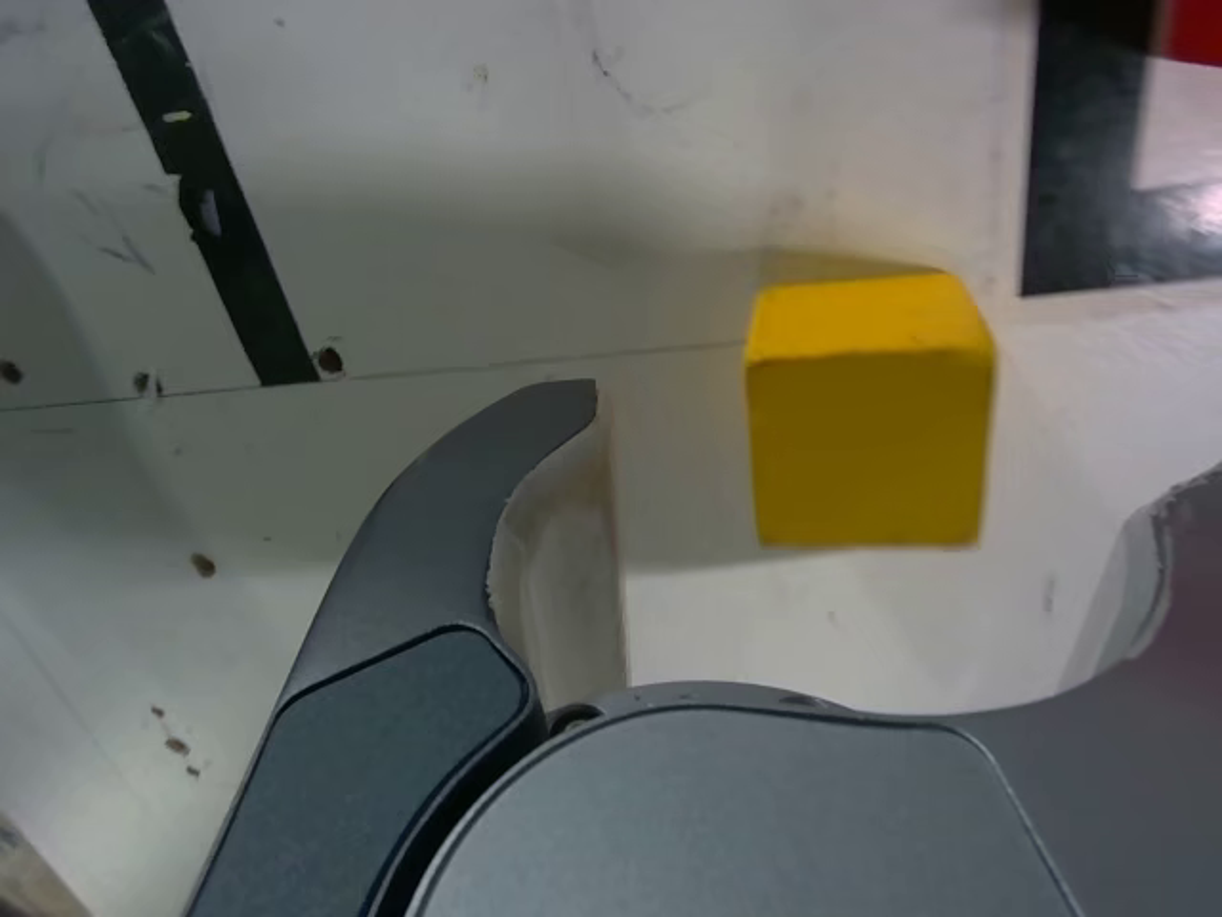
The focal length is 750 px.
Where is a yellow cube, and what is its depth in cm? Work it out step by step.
Location: (867, 371)
Edges: (750, 412), (990, 408)
Size in pixels = sqrt((990 - 750)^2 + (412 - 408)^2) = 240 px
True size ≈ 3.6 cm
Depth = focal length * true size / size in pixels = 750 * 3.6 / 240 = 11.2 cm
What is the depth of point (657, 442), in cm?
18.4
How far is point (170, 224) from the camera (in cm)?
18.7
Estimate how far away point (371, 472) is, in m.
0.21
